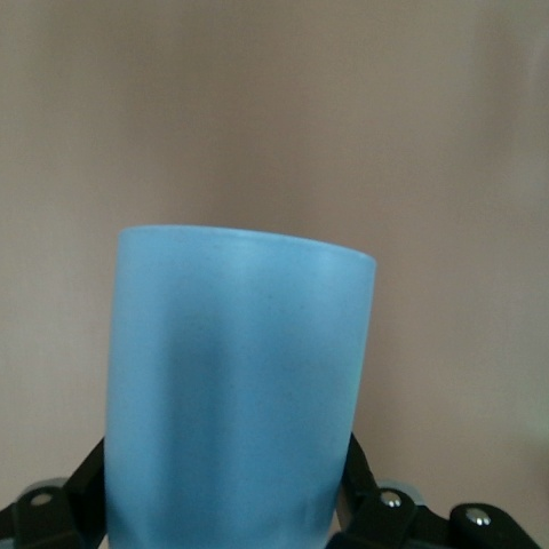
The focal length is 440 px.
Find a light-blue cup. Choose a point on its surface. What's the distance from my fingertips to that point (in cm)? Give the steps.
Where the fingertips would meet: at (230, 447), depth ≈ 16.4 cm
Light-blue cup: at (238, 332), depth ≈ 9.7 cm
Ahead = object depth − fingertip depth = 9.7 − 16.4 = -6.7 cm
Right of the fingertips ≈ 0.6 cm
Down from the fingertips ≈ -5.1 cm
Total distance = √(ahead² + right² + down²) = √((-6.7)² + 0.6² + (-5.1)²) = 8.4 cm
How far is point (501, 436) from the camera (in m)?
0.52
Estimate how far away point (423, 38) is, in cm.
54.4
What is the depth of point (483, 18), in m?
0.57
